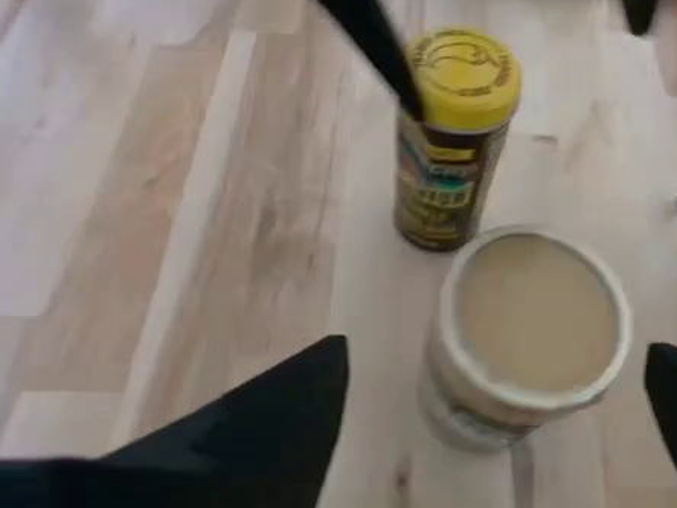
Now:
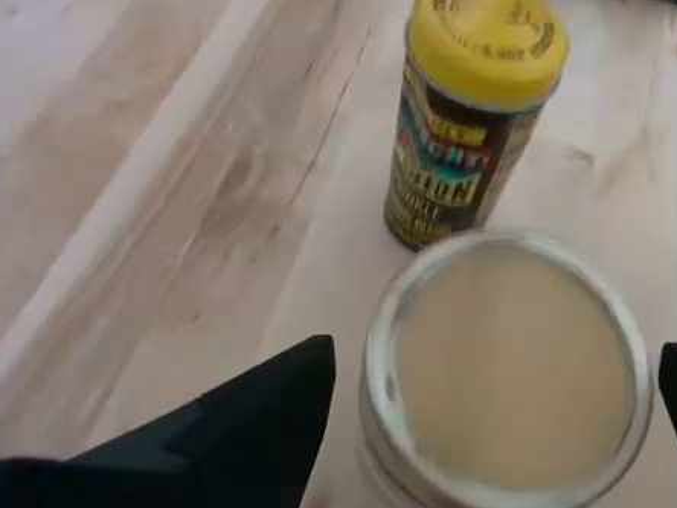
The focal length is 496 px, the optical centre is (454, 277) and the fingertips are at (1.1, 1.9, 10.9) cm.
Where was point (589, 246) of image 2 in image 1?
[568, 214]
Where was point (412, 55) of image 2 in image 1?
[407, 106]
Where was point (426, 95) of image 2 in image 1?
[424, 134]
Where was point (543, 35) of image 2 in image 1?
[501, 68]
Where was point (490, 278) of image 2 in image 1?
[510, 261]
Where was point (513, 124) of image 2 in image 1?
[492, 137]
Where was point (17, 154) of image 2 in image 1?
[86, 247]
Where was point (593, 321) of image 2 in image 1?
[586, 277]
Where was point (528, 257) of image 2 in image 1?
[529, 239]
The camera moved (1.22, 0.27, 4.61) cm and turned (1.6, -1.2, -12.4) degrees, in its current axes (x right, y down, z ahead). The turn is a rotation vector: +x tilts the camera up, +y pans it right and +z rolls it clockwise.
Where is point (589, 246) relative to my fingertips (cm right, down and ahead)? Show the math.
Match in image 1: (568, 214)
Lens distortion: small, but the point shifts too little to triangulate reliably
Depth ≈ 25.2 cm
Right of the camera = (x − centre x) × depth / focal length = (589 − 454) × 25.2 / 496 = 6.9 cm
Down from the camera = (y − centre y) × depth / focal length = (246 − 277) × 25.2 / 496 = -1.6 cm
Offset = (right, down, depth) − fingertips = (6.9, -1.6, 25.2) − (1.1, 1.9, 10.9) = (5.8, -3.5, 14.3) cm
Between the fingers? no
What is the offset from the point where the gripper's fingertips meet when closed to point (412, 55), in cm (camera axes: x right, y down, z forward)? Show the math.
Match in image 1: (407, 106)
Lens distortion: small
With the camera's turn undone = (407, 106) rotated by (-1.6, 1.2, 12.4) degrees = (454, 117)
Disparity in y = 117 − 55 = 62 px
Pixels from centre = 117 − 277 = -160 px
Depth = (focal length × move down − pixels from centre × move ahead) / disparity = (496 × 0.27 − (-160) × 4.61) / 62 = (133.92 − (-737.6)) / 62 = 871.52 / 62 = 14.1 cm
Right of the camera = (x − centre x) × depth / focal length = (412 − 454) × 14.1 / 496 = -1.2 cm
Down from the camera = (y − centre y) × depth / focal length = (55 − 277) × 14.1 / 496 = -6.3 cm
Offset = (right, down, depth) − fingertips = (-1.2, -6.3, 14.1) − (1.1, 1.9, 10.9) = (-2.3, -8.2, 3.2) cm
Between the fingers? no
